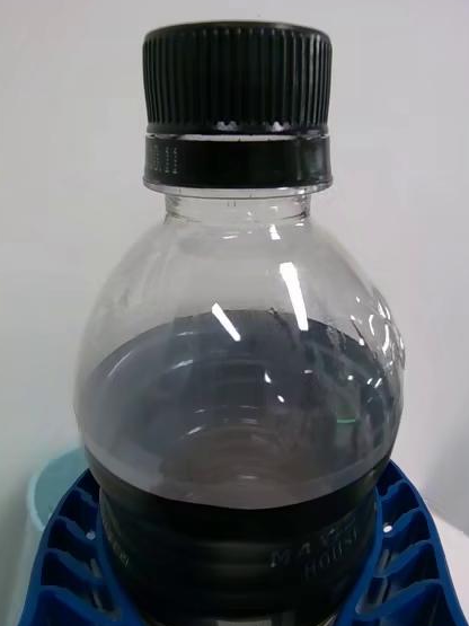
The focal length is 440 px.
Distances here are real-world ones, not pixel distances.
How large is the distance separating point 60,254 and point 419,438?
74.5 cm

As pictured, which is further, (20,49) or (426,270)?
(426,270)

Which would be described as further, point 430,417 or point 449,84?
point 430,417

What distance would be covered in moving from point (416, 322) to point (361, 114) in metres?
0.34

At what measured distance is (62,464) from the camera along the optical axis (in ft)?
1.10

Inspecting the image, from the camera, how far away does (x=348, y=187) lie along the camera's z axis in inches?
18.54

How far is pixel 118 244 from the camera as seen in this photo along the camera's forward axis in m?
0.33

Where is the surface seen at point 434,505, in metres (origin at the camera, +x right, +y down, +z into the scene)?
(0.461, 0.444, 0.999)

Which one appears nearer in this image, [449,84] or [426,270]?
[449,84]

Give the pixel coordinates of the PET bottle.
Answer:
(240, 405)

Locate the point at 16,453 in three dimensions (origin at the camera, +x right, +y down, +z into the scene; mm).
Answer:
(-164, 106, 333)

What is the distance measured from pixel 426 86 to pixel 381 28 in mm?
105

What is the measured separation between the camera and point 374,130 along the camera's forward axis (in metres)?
0.46

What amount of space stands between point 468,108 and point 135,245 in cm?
48.7

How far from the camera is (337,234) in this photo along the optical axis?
1.591 ft

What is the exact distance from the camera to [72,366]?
0.34m

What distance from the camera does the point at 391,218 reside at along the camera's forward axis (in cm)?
53.8

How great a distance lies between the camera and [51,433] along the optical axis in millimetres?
346
